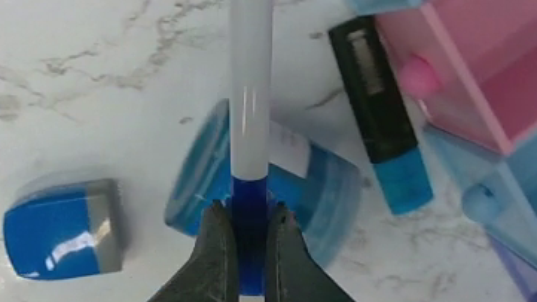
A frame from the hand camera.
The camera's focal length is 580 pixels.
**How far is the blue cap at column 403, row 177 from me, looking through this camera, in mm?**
around 304 millimetres

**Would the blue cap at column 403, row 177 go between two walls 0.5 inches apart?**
no

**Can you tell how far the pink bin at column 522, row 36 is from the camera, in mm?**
around 310 millimetres

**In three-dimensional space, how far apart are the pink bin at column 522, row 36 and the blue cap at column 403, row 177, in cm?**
around 10.0 centimetres

